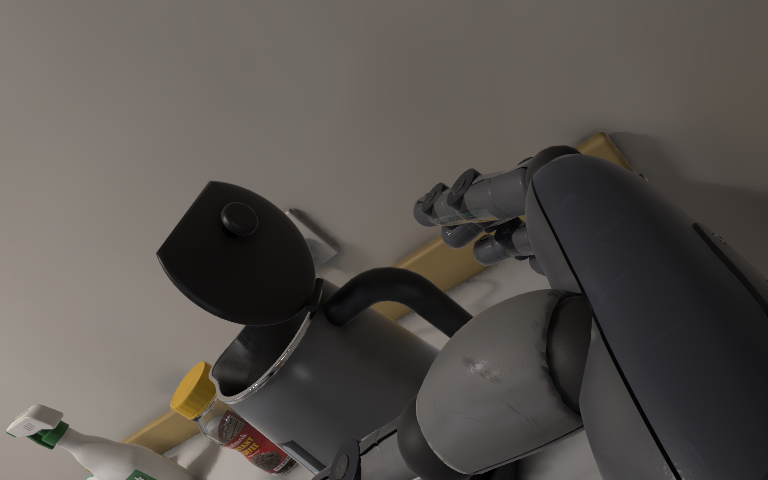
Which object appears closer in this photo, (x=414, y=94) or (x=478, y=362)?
(x=478, y=362)

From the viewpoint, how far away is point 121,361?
86.5cm

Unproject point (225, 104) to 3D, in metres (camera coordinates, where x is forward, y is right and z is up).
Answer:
(0.549, -0.170, 0.146)

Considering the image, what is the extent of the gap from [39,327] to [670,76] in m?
0.950

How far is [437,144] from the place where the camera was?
1.799 ft

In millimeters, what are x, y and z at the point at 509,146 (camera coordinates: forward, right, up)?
(540, 133, 99)

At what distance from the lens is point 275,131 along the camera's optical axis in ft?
1.843

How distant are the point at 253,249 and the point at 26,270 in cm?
60.0

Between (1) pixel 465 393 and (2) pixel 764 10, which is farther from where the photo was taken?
(2) pixel 764 10

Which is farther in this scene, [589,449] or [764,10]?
[764,10]

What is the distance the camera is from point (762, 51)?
0.455 metres

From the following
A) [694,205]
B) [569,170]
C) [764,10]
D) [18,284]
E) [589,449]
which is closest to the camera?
[569,170]

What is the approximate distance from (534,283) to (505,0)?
0.915 ft

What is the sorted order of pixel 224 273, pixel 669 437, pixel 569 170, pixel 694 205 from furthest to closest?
pixel 694 205
pixel 224 273
pixel 569 170
pixel 669 437

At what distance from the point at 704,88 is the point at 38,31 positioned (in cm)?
66.0

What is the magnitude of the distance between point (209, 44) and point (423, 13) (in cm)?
21.5

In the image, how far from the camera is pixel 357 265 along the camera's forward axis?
2.194 feet

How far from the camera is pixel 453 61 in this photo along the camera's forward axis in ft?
1.615

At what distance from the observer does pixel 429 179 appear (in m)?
0.576

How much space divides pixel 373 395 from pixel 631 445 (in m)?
0.310

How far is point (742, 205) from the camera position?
550 mm

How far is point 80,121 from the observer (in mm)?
583

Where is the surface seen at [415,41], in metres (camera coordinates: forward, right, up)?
(0.485, 0.030, 0.189)
